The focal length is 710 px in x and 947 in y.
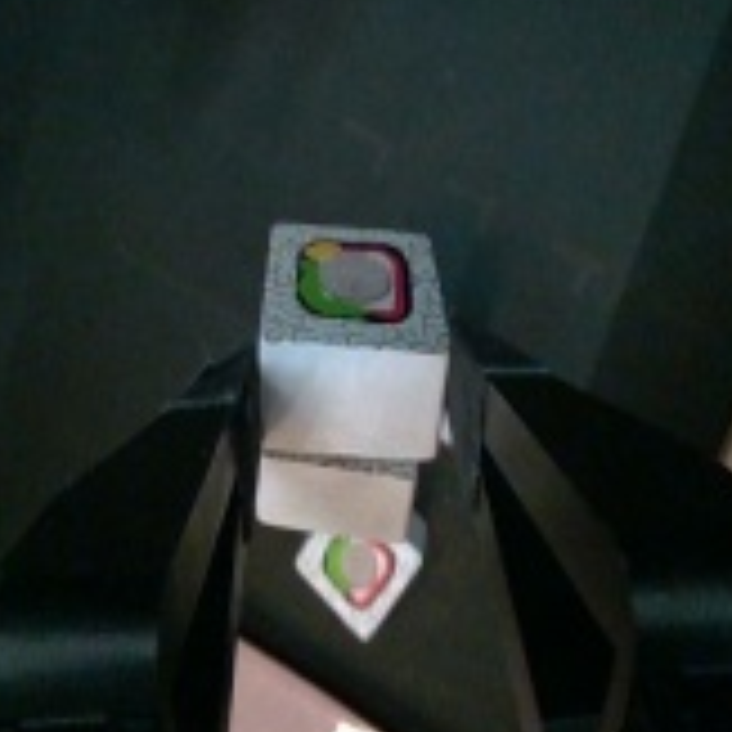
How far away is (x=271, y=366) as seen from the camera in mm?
129

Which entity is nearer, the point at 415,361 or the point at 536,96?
the point at 415,361

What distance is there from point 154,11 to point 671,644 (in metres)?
0.260

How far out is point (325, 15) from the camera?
0.262 m

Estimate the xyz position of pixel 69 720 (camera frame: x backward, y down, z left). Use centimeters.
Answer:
(-7.1, 2.7, 3.0)

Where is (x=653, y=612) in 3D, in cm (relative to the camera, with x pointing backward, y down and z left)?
(-7.5, 1.9, -2.9)

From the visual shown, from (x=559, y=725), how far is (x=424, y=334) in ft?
0.173

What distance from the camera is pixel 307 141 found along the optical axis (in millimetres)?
272

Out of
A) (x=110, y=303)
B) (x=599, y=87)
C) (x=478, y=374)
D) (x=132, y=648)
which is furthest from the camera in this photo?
(x=110, y=303)

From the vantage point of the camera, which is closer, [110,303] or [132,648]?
[132,648]

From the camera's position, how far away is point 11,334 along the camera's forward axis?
1.000 ft

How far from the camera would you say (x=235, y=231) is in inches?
11.13

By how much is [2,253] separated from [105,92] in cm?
7.4

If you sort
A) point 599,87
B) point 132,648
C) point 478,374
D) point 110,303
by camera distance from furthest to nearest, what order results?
point 110,303 > point 599,87 > point 478,374 > point 132,648

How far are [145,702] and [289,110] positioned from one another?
22.3 cm

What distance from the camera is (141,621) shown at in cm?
7.2

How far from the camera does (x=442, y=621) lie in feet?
0.995

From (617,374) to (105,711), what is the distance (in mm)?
237

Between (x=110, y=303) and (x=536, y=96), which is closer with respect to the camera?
(x=536, y=96)

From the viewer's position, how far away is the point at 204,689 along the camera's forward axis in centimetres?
10.6

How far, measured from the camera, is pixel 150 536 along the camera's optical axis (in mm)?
80

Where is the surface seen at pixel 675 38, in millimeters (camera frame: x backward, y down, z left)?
(-249, -87, -109)

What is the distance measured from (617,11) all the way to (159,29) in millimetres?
174
